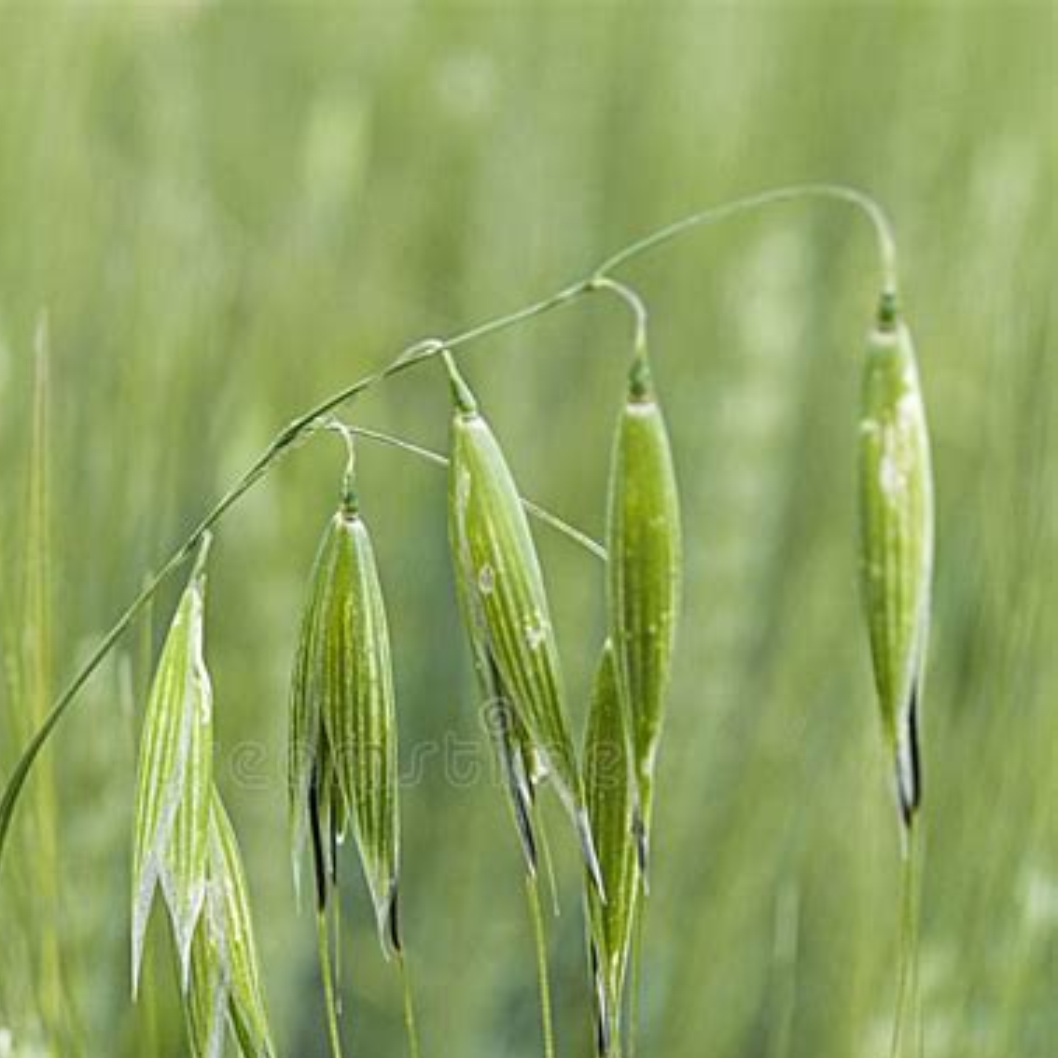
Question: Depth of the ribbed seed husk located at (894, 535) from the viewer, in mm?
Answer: About 156 mm

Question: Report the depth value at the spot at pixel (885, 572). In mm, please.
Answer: About 156 mm

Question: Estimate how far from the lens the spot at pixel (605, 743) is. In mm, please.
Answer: About 174 mm

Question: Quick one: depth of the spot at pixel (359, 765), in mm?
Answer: About 163 mm

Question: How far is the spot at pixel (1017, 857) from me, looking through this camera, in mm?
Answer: About 229 mm

